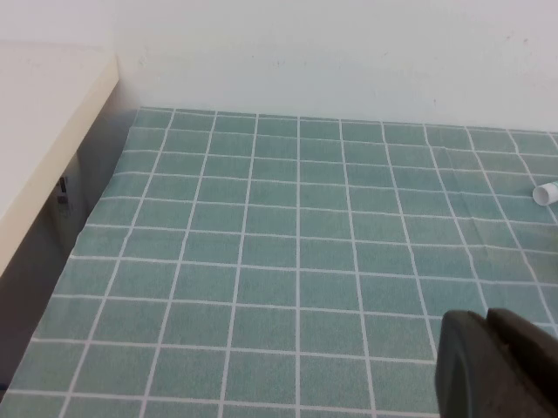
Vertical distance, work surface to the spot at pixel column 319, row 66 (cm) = 6.1
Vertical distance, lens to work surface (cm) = 29.7
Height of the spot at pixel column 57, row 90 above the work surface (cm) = 5.8
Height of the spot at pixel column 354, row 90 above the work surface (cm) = 3.6
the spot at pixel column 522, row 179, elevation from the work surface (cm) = 0.0
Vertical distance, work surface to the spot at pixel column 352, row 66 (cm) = 6.3
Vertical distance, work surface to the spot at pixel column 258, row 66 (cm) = 5.7
